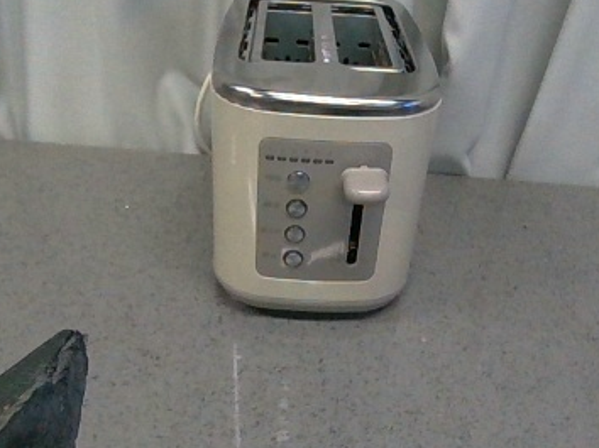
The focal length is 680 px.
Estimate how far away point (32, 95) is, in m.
0.710
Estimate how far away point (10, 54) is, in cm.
70.0
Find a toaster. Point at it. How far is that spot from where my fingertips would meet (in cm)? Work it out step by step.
Where the fingertips would meet: at (366, 354), depth ~ 10.2 cm
Toaster: at (325, 85), depth ~ 41.6 cm
Forward = object depth - fingertip depth = 41.6 - 10.2 = 31.4 cm
Right of the fingertips ~ 0.7 cm
Down from the fingertips ~ -10.9 cm
Distance = sqrt(forward**2 + right**2 + down**2) = sqrt(31.4**2 + 0.7**2 + (-10.9)**2) = 33.2 cm
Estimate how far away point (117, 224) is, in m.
0.612
